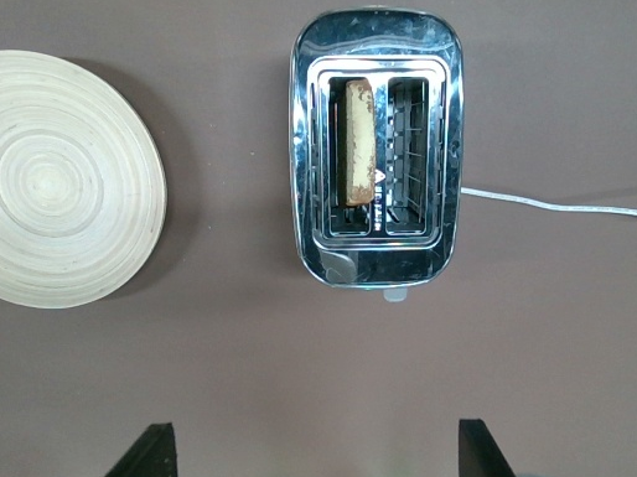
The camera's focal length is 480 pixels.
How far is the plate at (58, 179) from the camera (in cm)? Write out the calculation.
True span ≈ 29.7 cm
Edges: (58, 58), (58, 307)
Span in the image = 307 - 58 = 249 px
Depth = focal length × true span / span in the image = 480 × 29.7 / 249 = 57.3 cm
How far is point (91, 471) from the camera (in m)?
0.698
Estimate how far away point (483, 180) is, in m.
0.616
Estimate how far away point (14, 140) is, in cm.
56.9
